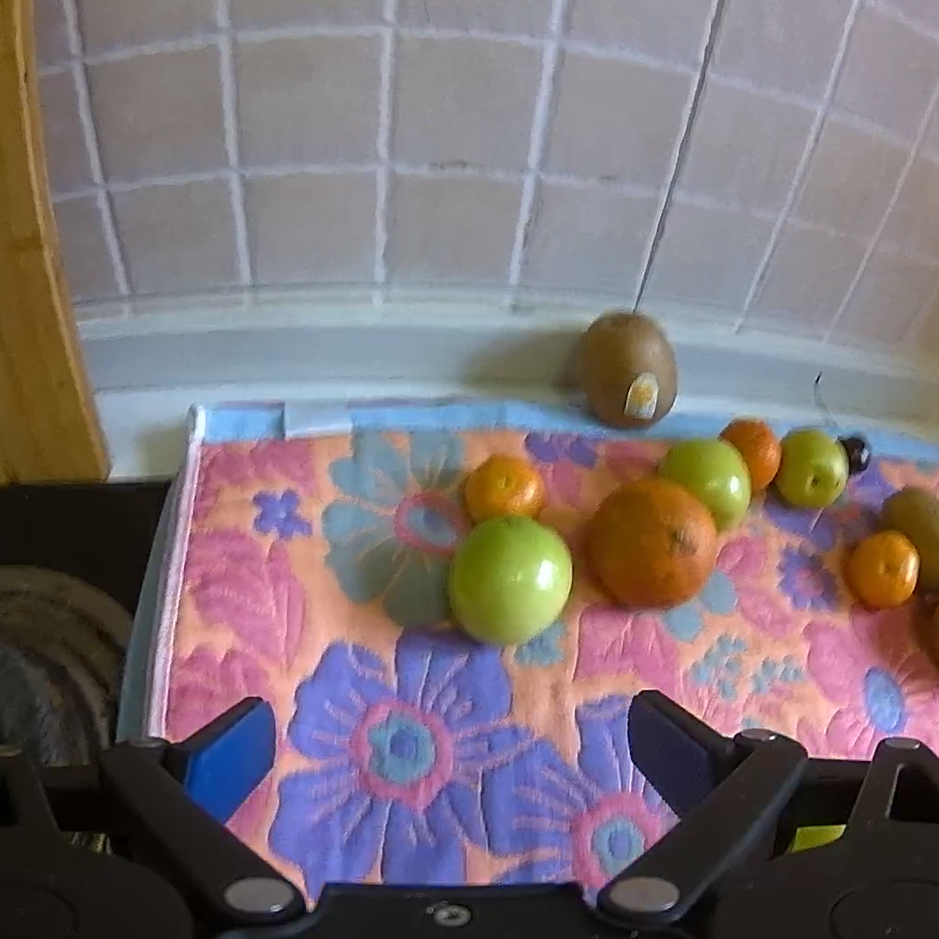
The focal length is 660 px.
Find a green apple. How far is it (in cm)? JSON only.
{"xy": [509, 574], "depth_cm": 25.9}
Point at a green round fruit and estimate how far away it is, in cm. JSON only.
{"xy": [813, 471], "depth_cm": 32.5}
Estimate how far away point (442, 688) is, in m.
0.269
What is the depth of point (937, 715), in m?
0.278
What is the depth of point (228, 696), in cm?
24.3
